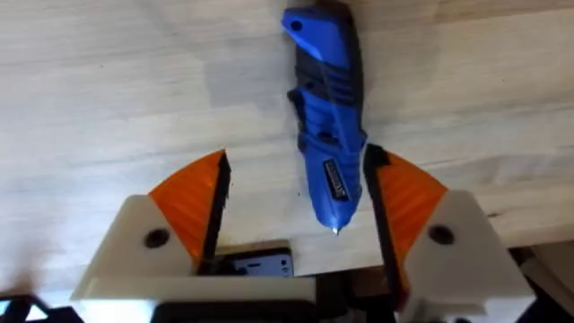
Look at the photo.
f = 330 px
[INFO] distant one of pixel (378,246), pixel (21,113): pixel (378,246)
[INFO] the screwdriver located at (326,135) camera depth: 25.8 cm
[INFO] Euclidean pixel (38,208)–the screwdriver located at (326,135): 28.9 cm
